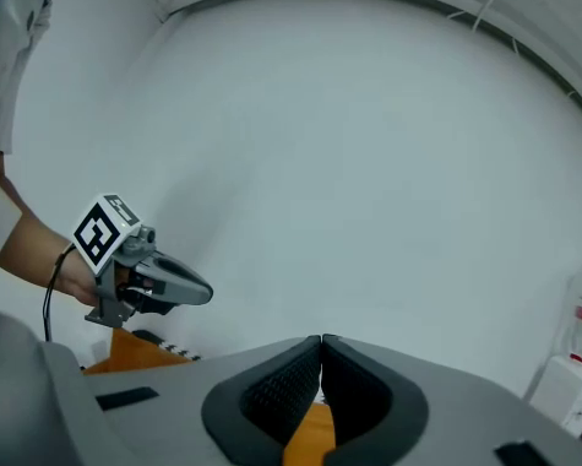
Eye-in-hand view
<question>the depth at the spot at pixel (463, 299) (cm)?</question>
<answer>The depth is 47.6cm.</answer>
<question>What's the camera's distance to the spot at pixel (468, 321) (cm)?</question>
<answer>Close to 46.4cm.</answer>
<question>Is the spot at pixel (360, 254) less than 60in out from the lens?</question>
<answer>Yes.</answer>
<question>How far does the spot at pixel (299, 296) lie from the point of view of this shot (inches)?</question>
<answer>Around 24.0in.</answer>
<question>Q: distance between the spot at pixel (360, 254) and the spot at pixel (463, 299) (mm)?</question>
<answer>The distance is about 443mm.</answer>
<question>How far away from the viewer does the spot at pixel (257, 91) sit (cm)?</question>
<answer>68.8cm or so.</answer>
